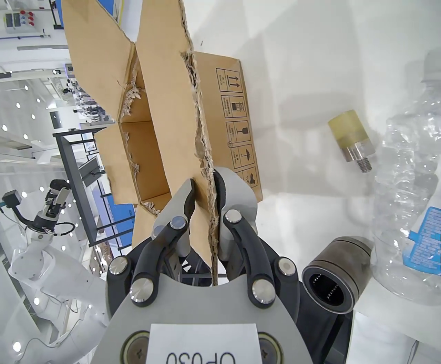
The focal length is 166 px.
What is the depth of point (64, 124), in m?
4.487
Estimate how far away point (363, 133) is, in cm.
14.7
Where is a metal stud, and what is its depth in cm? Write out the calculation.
Position in the image: (350, 138)
Opposite edges: (340, 149), (367, 135)
Apparent size = sqrt((367 - 340)^2 + (149 - 135)^2) = 30 px
Actual size: about 2.7 cm
Distance from the camera = focal length * actual size / apparent size = 166 * 2.7 / 30 = 14.9 cm
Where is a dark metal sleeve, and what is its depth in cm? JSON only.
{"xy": [335, 273], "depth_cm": 14.5}
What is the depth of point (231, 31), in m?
0.252
